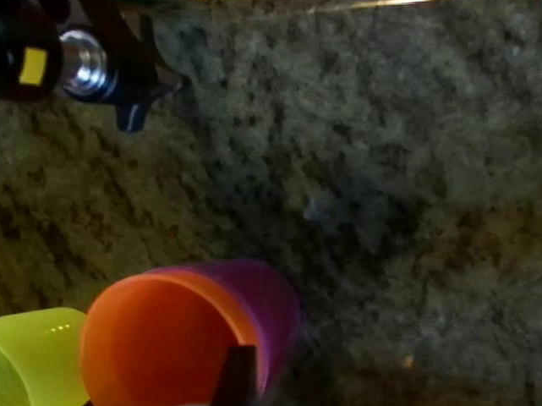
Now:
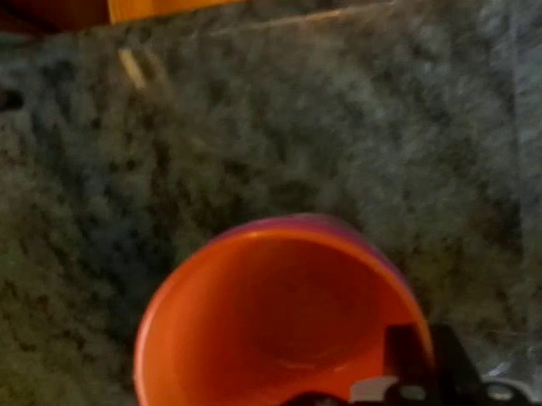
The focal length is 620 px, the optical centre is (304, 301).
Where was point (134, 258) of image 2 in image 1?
[251, 199]
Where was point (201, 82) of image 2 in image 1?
[316, 52]
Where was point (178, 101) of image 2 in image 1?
[296, 67]
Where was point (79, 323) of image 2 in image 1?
[203, 250]
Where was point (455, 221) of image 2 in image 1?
[527, 186]
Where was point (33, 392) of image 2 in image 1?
hidden
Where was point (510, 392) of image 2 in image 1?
on the gripper
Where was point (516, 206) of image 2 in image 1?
out of view
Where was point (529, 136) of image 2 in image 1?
out of view
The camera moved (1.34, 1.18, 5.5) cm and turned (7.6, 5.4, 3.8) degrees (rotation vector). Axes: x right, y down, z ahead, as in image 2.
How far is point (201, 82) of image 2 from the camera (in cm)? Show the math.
Same point in image 1: (316, 52)
Lens distortion: small
With the camera's turn undone = (316, 52) rotated by (-7.6, -5.4, -3.8) degrees = (245, 144)
Disparity in y = 144 - 82 = 62 px
Pixels from centre = 144 - 301 = -157 px
Depth = (focal length * move down - pixels from centre * move ahead) / disparity = (620 * 1.18 - (-157) * 5.5) / 62 = (731.6 - (-863.5)) / 62 = 1595.1 / 62 = 25.7 cm
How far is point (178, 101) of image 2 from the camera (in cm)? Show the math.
Same point in image 1: (296, 67)
Lens distortion: small
With the camera's turn undone = (296, 67) rotated by (-7.6, -5.4, -3.8) degrees = (226, 159)
Disparity in y = 159 - 101 = 58 px
Pixels from centre = 159 - 301 = -142 px
Depth = (focal length * move down - pixels from centre * move ahead) / disparity = (620 * 1.18 - (-142) * 5.5) / 58 = (731.6 - (-781)) / 58 = 1512.6 / 58 = 26.1 cm
